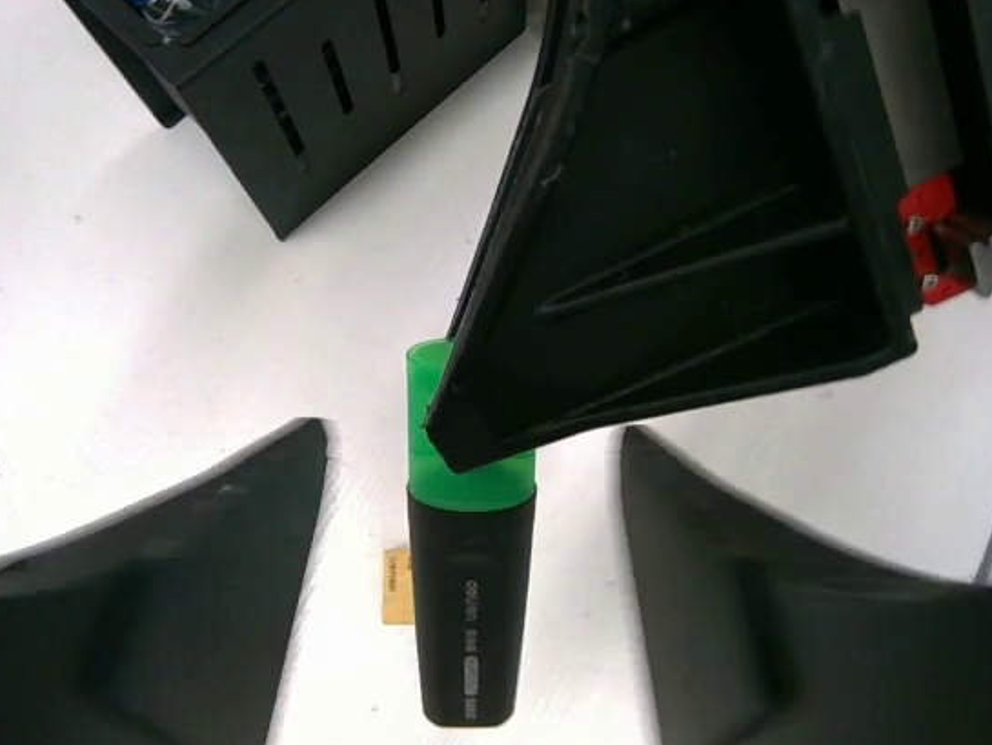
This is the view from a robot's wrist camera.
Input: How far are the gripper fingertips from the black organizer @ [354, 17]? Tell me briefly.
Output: Around 22.2 centimetres to the black organizer @ [354, 17].
